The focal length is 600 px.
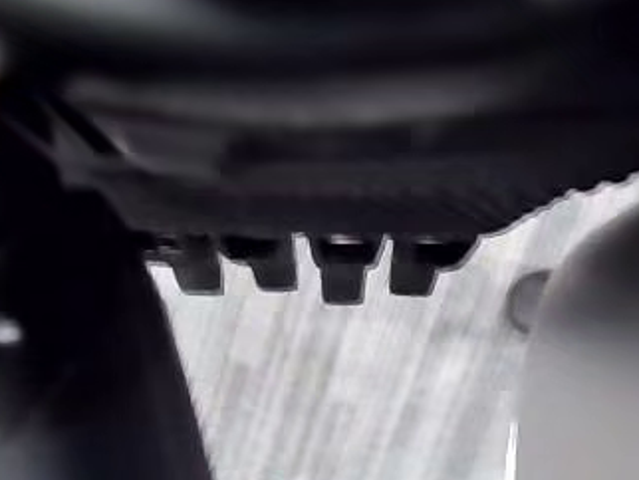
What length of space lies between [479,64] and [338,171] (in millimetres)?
18

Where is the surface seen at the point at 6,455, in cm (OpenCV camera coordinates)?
(-2.7, 1.9, 5.2)

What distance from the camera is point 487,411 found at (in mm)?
610

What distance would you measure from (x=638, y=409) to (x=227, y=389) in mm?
638

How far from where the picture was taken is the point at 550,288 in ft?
0.345

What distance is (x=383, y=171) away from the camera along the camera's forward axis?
0.063 m

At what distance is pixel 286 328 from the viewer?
25.95 inches

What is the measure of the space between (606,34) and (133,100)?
0.041 metres

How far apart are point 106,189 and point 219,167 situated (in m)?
0.013

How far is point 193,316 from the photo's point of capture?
2.247 ft

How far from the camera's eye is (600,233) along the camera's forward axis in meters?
0.102

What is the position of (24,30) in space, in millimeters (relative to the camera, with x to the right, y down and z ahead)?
(-23, -16, 51)

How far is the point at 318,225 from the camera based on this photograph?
0.081 meters

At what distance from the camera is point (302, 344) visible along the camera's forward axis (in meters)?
0.656

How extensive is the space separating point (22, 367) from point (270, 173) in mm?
30

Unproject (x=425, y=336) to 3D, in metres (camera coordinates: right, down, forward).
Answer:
(0.112, 0.103, 0.621)

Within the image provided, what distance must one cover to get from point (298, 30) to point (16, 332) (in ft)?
0.114

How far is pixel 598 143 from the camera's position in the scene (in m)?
0.061
